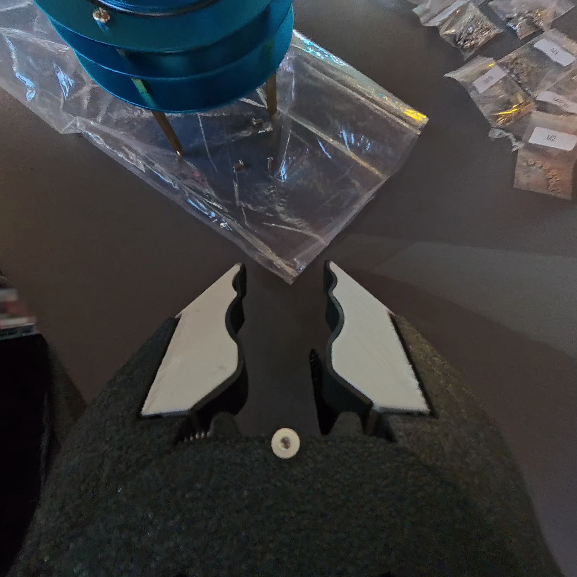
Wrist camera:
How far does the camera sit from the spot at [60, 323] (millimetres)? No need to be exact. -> ~152 mm.
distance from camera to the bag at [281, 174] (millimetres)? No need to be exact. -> ~168 mm.
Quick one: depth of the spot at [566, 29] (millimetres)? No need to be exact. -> ~192 mm.
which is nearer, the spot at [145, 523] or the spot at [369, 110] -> The spot at [145, 523].
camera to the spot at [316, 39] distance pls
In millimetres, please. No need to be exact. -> ~188 mm.
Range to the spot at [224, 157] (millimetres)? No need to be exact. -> ~169 mm.
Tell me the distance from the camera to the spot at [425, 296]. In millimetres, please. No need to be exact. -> ~159 mm.
